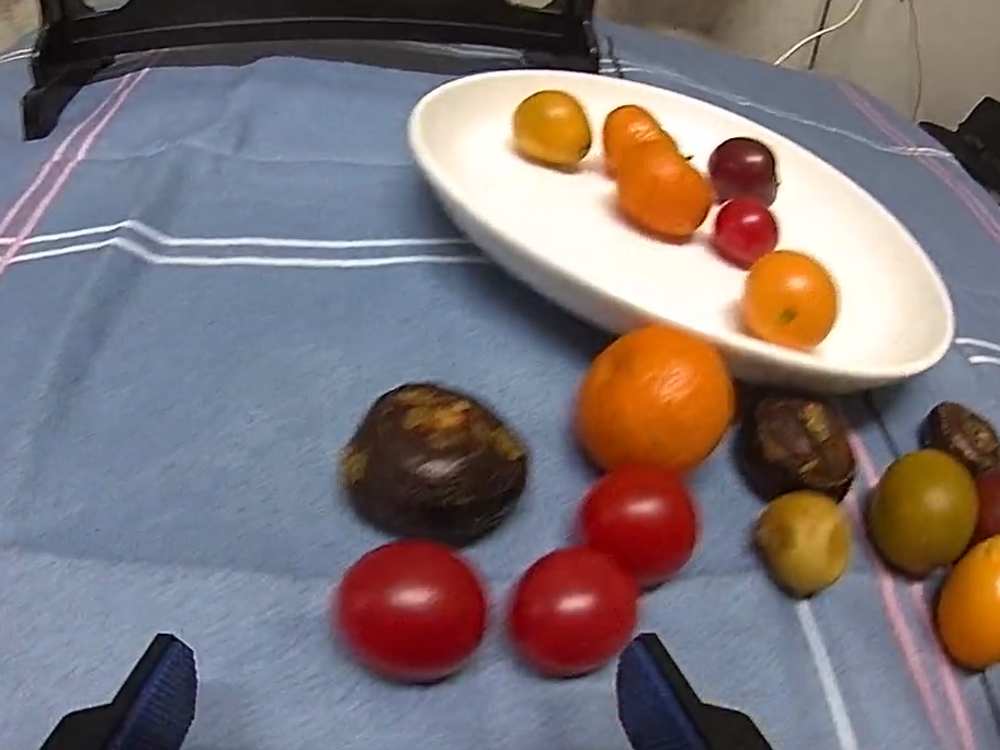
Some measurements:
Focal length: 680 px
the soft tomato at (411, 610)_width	3.0 cm.
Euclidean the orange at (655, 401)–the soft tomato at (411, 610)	8.2 cm.
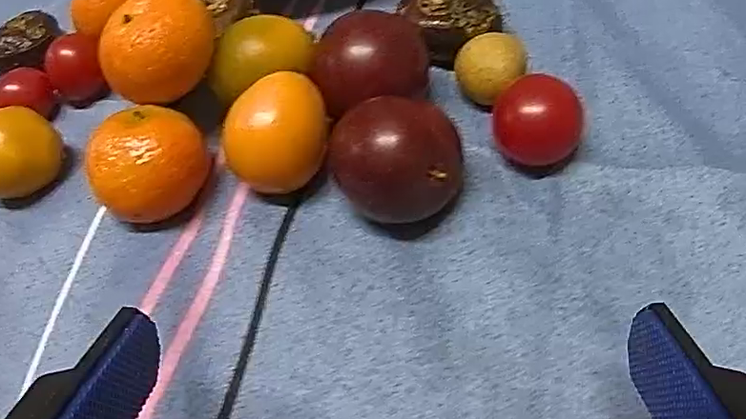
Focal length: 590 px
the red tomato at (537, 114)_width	2.9 cm.
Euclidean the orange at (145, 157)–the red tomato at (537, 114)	12.3 cm.
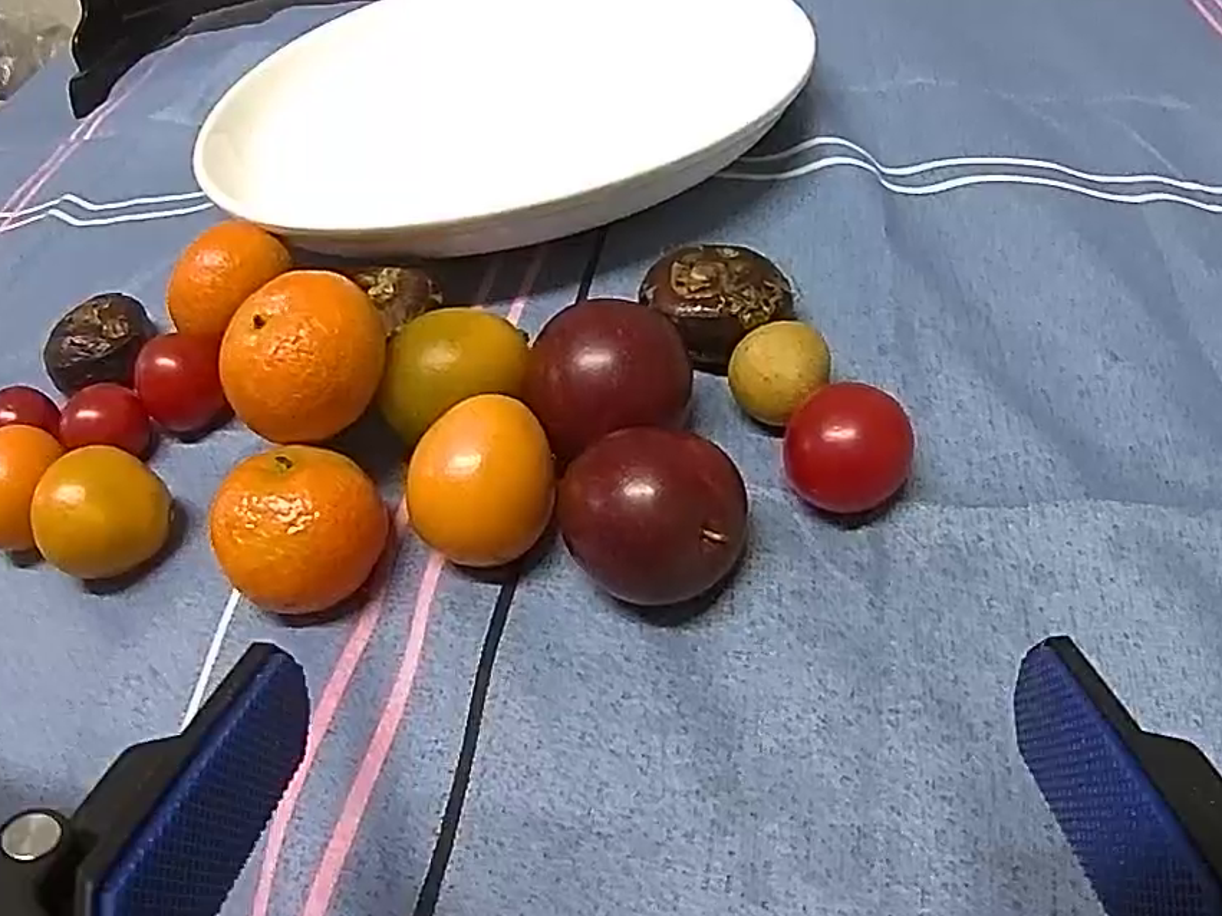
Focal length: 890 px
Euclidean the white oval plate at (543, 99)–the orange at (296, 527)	24.2 cm.
